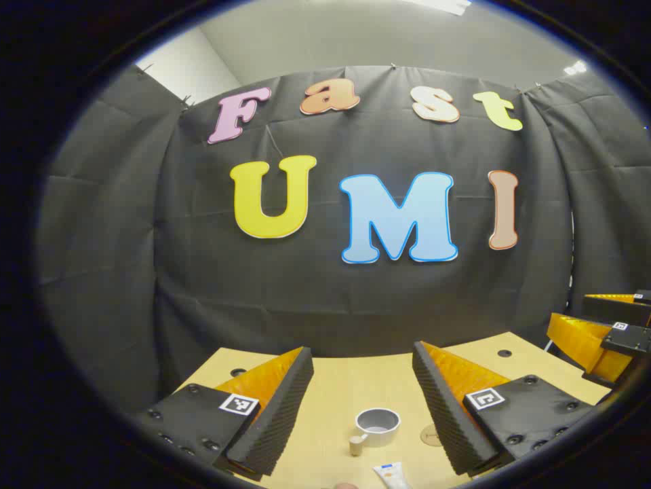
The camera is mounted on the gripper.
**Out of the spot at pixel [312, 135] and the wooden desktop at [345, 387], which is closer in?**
wooden desktop at [345, 387]

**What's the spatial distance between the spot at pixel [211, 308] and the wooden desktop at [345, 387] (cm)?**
64.0

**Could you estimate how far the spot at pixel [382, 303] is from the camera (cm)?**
70.2

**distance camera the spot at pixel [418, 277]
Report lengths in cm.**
68.4

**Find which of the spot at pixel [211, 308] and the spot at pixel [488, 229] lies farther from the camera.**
spot at pixel [211, 308]

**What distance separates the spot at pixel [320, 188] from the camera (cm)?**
74.6

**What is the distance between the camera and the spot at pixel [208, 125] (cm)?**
85.0

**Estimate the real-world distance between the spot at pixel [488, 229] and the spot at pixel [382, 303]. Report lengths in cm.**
51.9

